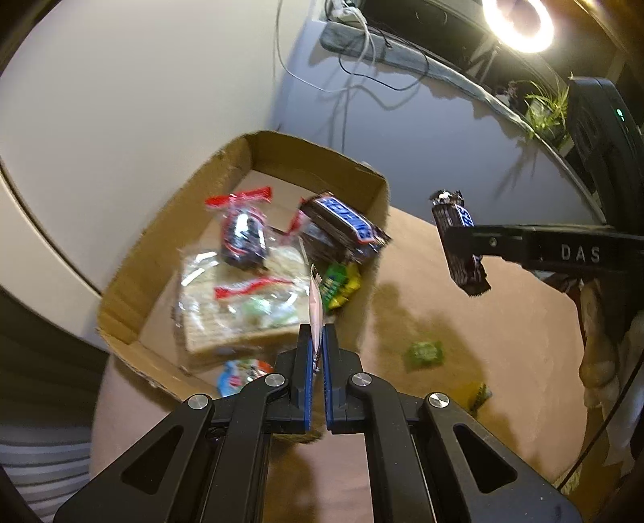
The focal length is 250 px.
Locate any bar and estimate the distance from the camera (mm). <459, 241>, 142mm
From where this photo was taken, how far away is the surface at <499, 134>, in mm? 482mm
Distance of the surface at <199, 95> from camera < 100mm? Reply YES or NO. NO
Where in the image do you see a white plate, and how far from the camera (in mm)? There isn't a white plate in this view.
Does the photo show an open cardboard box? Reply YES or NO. YES
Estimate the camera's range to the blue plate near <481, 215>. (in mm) There isn't a blue plate in this view.
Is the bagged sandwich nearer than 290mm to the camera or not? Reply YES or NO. YES
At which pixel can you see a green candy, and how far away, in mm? <426, 354>, 216mm
